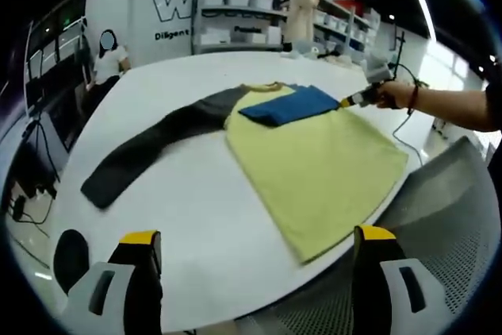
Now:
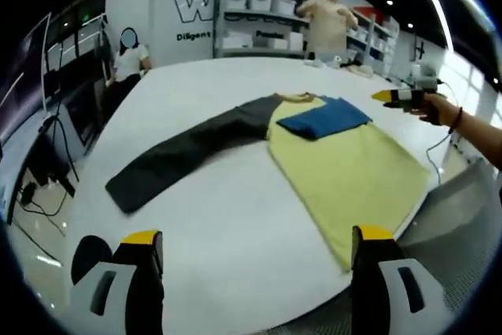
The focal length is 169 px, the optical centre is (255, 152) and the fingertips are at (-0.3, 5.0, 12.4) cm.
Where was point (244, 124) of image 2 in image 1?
[203, 114]
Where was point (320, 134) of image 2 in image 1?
[283, 121]
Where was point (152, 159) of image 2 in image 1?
[122, 153]
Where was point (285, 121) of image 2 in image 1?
[247, 109]
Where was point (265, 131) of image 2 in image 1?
[223, 120]
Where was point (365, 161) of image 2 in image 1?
[332, 145]
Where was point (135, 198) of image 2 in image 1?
[108, 193]
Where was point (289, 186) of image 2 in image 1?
[243, 174]
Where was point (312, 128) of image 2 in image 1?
[275, 115]
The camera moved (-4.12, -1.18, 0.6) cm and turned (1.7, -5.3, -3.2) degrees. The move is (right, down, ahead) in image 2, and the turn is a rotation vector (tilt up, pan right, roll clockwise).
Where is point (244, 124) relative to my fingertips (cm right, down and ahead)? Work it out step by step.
Same point in image 1: (203, 114)
Lens distortion: too large to triangulate
Estimated depth ≈ 28.5 cm
Right of the camera ≈ -1.9 cm
Down from the camera ≈ -4.9 cm
Offset = (right, down, depth) - fingertips = (-1.9, -4.9, 28.5) - (-0.3, 5.0, 12.4) = (-1.6, -9.9, 16.1) cm
Between the fingers? no
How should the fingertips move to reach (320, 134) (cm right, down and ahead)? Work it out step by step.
Same point in image 1: (283, 121)
Lens distortion: too large to triangulate
Estimated depth ≈ 32.3 cm
Right of the camera ≈ 13.1 cm
Down from the camera ≈ -3.7 cm
Offset = (right, down, depth) - fingertips = (13.1, -3.7, 32.3) - (-0.3, 5.0, 12.4) = (13.4, -8.7, 19.9) cm
Between the fingers? no
